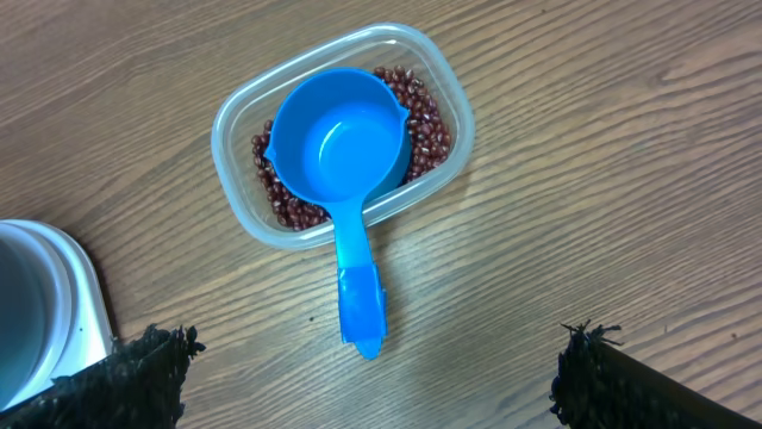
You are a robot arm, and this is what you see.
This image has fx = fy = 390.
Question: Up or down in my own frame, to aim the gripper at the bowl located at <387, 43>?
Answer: up

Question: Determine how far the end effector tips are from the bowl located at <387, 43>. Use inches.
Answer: 8.6 inches

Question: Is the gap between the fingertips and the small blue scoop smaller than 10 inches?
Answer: yes

